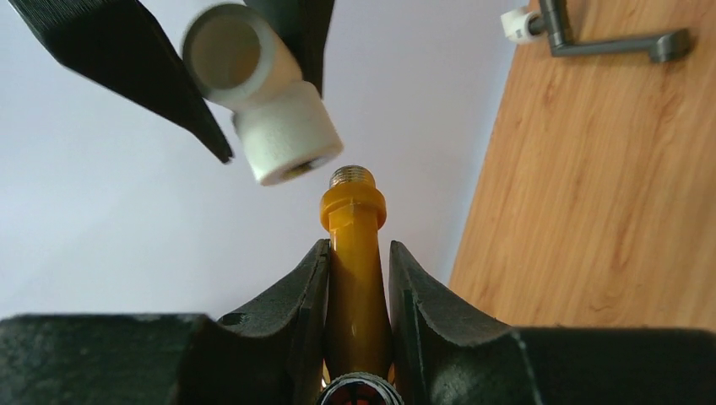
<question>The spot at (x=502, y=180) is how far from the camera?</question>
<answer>~21.6 inches</answer>
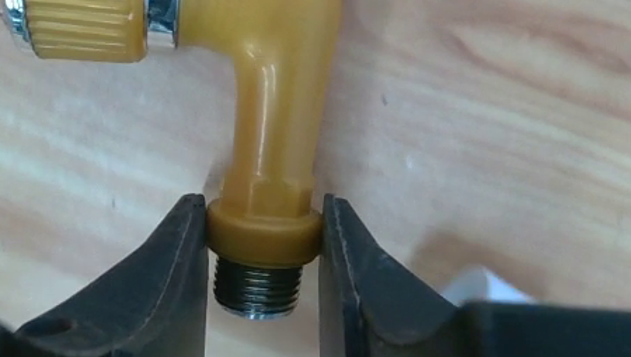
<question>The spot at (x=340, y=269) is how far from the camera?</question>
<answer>~3.9 inches</answer>
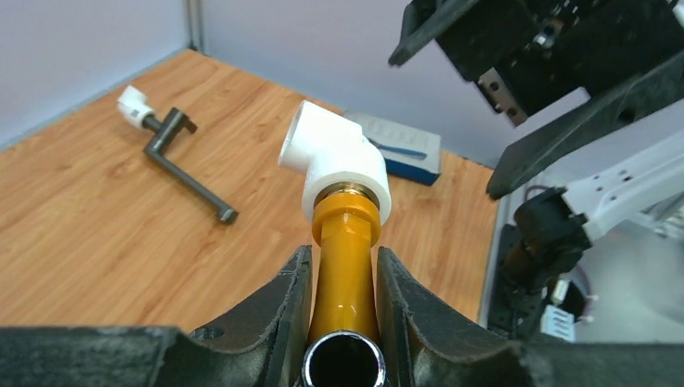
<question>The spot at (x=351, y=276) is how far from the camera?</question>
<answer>~5.0 inches</answer>
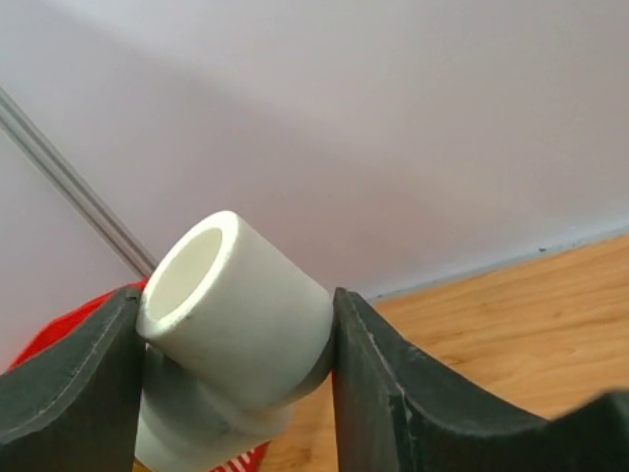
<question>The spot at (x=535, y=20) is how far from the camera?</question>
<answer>~22.9 inches</answer>
